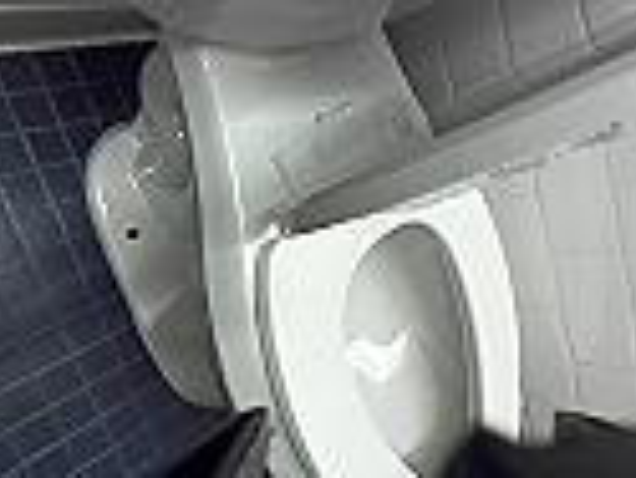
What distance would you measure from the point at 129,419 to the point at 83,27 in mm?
599

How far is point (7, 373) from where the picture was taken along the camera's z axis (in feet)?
1.959

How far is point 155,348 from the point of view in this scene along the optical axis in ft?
2.303

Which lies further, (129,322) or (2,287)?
(129,322)

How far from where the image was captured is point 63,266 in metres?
0.654

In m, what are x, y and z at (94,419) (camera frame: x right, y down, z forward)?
(-0.326, 0.264, 0.659)

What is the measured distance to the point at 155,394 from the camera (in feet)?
2.371

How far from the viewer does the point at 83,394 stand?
0.655 m

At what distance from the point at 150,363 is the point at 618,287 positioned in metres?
0.687

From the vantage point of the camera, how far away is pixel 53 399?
2.062 feet

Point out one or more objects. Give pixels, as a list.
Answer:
- bowl (394, 343)

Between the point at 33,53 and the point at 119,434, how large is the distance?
57.2cm

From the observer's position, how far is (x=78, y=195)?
682 mm

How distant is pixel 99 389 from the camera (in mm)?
669

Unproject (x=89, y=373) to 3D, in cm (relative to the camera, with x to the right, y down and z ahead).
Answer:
(-33.3, 19.7, 66.1)

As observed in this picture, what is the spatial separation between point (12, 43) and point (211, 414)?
2.106 ft
